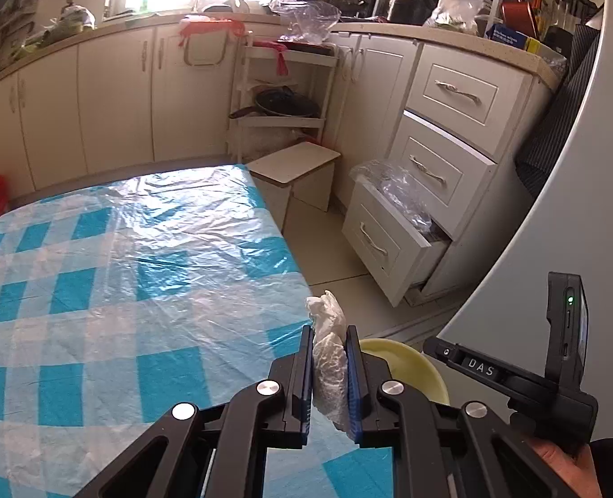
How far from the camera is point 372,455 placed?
14.4 cm

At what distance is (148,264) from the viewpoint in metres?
0.25

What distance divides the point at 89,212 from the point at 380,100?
0.82 m

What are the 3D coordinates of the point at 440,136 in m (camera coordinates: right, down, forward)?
(0.324, -0.281, 0.581)

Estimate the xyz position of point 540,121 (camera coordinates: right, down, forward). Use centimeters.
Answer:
(49.4, -28.8, 38.3)

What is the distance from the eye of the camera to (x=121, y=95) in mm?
859

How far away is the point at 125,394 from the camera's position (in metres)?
0.15

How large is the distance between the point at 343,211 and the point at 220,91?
0.77 meters

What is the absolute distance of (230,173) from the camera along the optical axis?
40.3 centimetres

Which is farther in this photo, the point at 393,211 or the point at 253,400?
the point at 393,211

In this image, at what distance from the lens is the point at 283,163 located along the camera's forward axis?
86.0 centimetres

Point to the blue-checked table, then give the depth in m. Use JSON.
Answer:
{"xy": [103, 296], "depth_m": 0.211}

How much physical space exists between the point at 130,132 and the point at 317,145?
86.2 cm

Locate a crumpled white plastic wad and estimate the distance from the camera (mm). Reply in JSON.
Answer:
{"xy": [329, 354], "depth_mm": 99}

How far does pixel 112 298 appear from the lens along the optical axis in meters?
0.21

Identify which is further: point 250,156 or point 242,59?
point 250,156

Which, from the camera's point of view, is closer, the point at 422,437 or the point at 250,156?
the point at 422,437

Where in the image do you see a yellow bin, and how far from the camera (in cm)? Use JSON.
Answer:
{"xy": [417, 372], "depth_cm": 40.9}

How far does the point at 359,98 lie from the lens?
85.5 centimetres

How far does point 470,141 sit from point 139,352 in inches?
26.67
